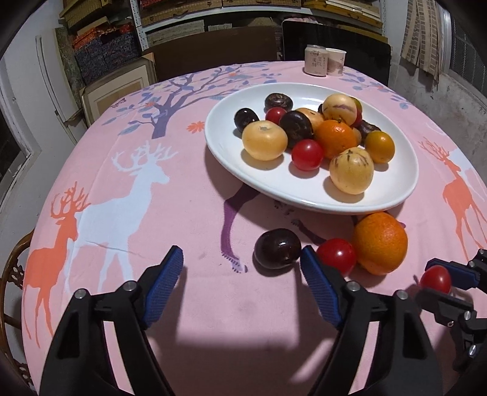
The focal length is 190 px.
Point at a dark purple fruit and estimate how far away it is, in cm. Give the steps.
Pixel: (278, 248)
Edge pixels: (277, 228), (277, 269)
Size in the image = 269 - 228 = 41 px
True size ≈ 2.7 cm
Distance = focal length · true size / size in the image = 190 · 2.7 / 41 = 12.5 cm
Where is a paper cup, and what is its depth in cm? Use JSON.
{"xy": [335, 55], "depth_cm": 35.2}
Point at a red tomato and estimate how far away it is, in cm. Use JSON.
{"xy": [306, 154], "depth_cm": 15.4}
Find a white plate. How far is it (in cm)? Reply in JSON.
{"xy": [308, 190], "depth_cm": 15.7}
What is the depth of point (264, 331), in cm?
10.2
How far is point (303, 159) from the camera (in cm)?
15.6
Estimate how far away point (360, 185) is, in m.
0.128
